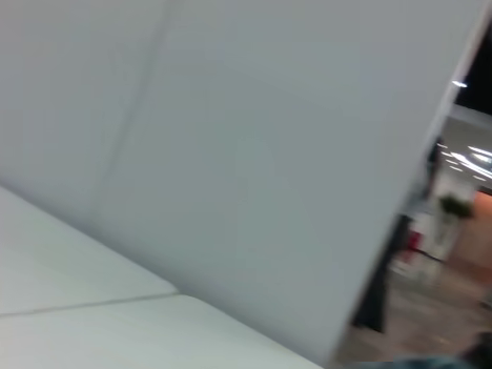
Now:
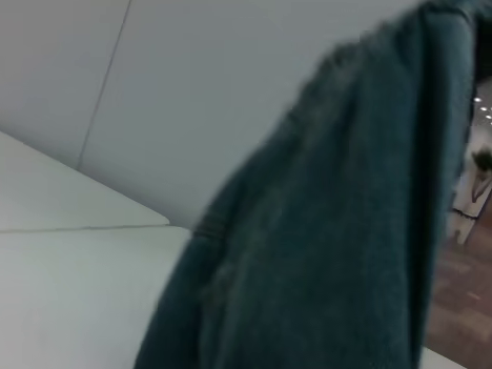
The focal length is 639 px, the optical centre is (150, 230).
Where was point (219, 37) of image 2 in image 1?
[223, 124]
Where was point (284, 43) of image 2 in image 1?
[282, 134]
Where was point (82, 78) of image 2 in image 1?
[94, 150]
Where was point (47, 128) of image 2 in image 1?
[58, 193]
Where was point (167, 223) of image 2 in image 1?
[175, 291]
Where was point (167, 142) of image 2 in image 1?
[172, 214]
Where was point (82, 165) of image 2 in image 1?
[90, 229]
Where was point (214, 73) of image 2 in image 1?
[218, 155]
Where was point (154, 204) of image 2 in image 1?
[158, 270]
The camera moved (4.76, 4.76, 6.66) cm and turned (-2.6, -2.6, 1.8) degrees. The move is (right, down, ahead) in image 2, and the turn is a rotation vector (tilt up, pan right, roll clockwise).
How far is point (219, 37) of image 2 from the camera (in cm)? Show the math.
Same point in image 1: (223, 124)
Lens distortion: small
Without the rotation = (223, 124) rotated by (2.6, 2.6, -1.8) degrees = (249, 90)
Shift in y = 90 − 37 = 53 px
Pixels from centre = 90 − 230 = -140 px
Depth = (focal length × move down − pixels from centre × move ahead) ÷ shift = (639 × 4.76 − (-140) × 6.66) ÷ 53 = (3041.64 − (-932.4)) ÷ 53 = 3974.04 ÷ 53 = 75.0 cm
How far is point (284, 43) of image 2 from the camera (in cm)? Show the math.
Same point in image 1: (282, 134)
Lens distortion: small
Without the rotation = (282, 134) rotated by (2.6, 2.6, -1.8) degrees = (310, 98)
Shift in y = 98 − 43 = 55 px
Pixels from centre = 98 − 230 = -132 px
Depth = (focal length × move down − pixels from centre × move ahead) ÷ shift = (639 × 4.76 − (-132) × 6.66) ÷ 55 = (3041.64 − (-879.12)) ÷ 55 = 3920.76 ÷ 55 = 71.3 cm
